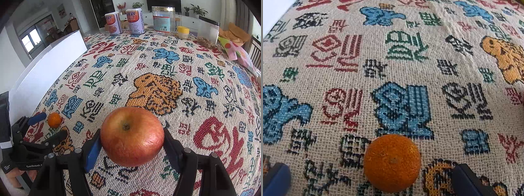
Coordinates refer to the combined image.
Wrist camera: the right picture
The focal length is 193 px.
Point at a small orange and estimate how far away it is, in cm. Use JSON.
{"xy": [392, 164], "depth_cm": 9.1}
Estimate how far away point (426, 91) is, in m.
0.149
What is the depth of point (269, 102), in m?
0.144
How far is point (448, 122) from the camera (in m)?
0.131
